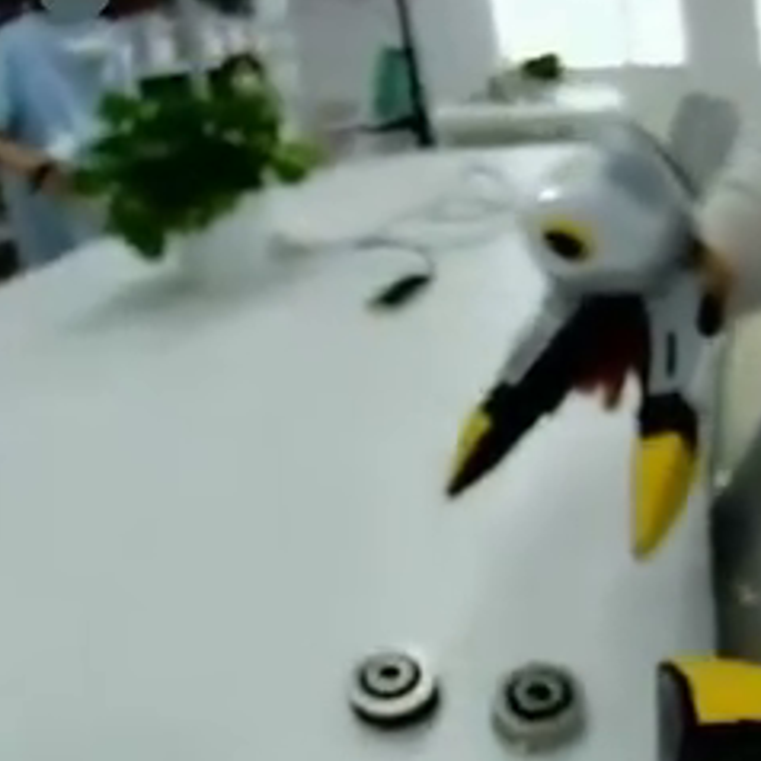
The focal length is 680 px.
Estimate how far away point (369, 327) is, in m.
0.732
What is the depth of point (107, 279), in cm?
113.6
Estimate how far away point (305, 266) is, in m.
0.994
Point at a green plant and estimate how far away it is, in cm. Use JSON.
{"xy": [190, 148], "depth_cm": 85.4}
